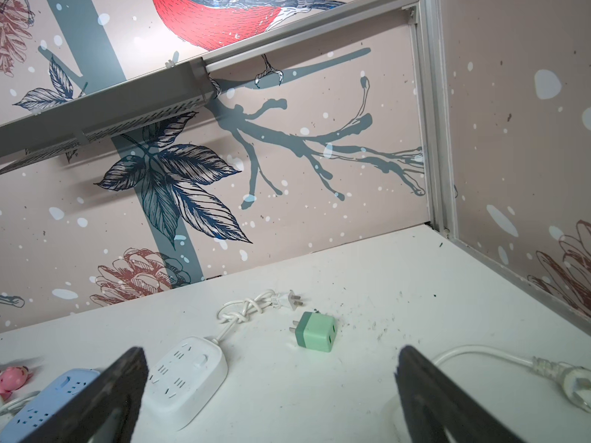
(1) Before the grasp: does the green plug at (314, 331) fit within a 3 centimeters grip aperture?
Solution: No.
